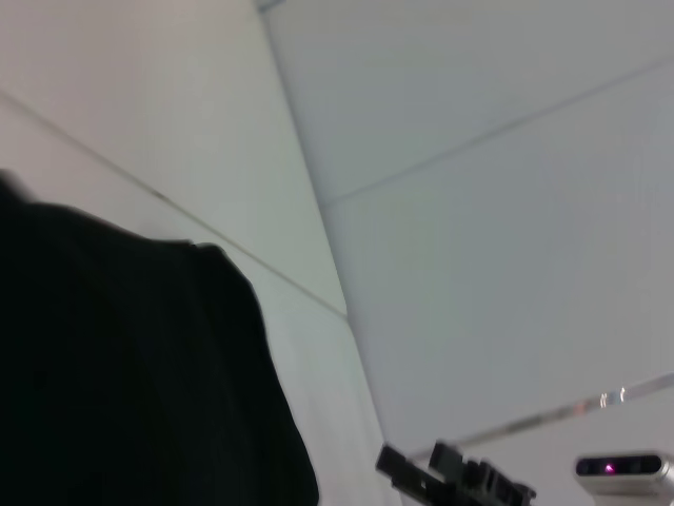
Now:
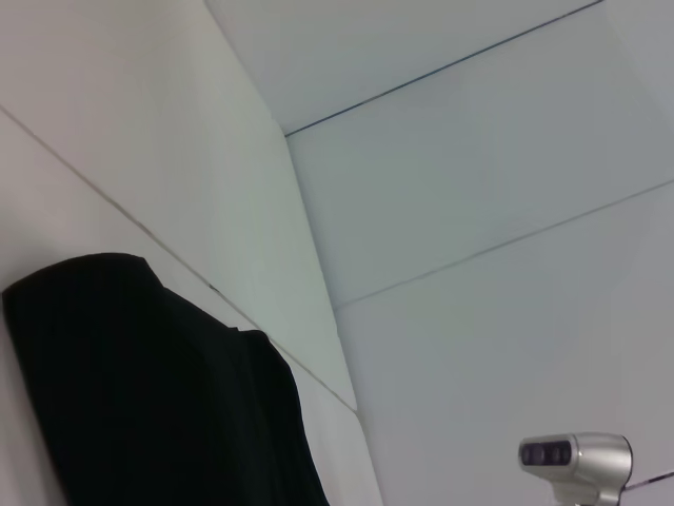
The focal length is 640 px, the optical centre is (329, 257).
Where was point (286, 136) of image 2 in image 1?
[262, 12]
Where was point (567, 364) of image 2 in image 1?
[570, 257]
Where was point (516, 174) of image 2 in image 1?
[520, 46]
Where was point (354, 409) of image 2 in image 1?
[343, 313]
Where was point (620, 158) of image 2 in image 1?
[638, 22]
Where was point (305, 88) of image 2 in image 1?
out of view
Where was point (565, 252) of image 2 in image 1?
[572, 134]
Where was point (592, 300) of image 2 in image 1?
[601, 187]
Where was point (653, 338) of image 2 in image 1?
[666, 226]
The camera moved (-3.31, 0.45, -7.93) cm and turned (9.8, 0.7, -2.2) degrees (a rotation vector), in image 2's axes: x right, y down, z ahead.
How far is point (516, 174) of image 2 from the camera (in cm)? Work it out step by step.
Same point in image 1: (520, 46)
Lens distortion: small
Corrected for the turn = (520, 46) rotated by (-9.8, -0.7, 2.2) degrees = (510, 169)
Disparity in x = 510 - 516 = -6 px, too small to triangulate
Estimated depth: about 105.0 cm
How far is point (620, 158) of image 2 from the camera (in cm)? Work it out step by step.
Same point in image 1: (638, 22)
Lens distortion: small
Corrected for the turn = (638, 22) rotated by (-9.8, -0.7, 2.2) degrees = (621, 152)
Disparity in y = 152 - 158 = -6 px, too small to triangulate
Estimated depth: about 100.7 cm
